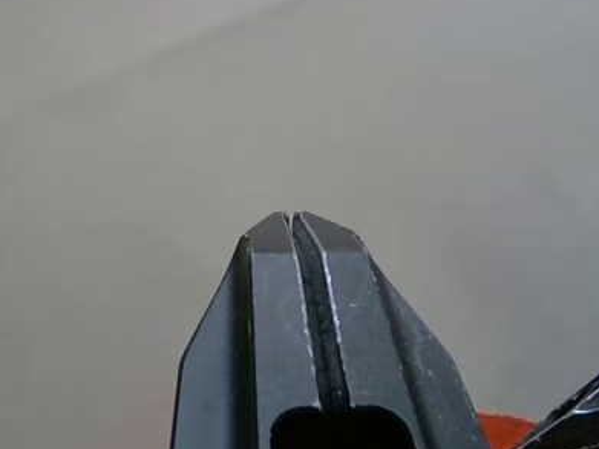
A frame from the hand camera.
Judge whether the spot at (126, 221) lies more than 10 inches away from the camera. No.
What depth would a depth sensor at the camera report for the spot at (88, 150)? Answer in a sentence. Seen from the camera, the spot at (88, 150) lies at a depth of 5.9 inches.
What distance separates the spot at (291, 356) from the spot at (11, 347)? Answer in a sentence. Measured point to point, the spot at (291, 356) and the spot at (11, 347) are 3.1 inches apart.
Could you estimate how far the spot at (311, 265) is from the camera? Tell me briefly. The camera depth at the spot at (311, 265) is 2.9 inches.
